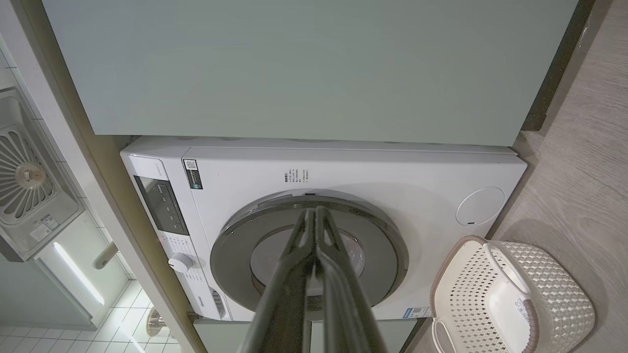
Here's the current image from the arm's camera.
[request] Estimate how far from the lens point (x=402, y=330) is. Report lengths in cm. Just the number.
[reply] 84.9
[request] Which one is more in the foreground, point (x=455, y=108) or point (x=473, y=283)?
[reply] point (x=455, y=108)
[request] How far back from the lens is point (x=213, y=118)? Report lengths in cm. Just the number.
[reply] 40.8
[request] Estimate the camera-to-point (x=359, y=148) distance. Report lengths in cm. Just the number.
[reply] 46.7
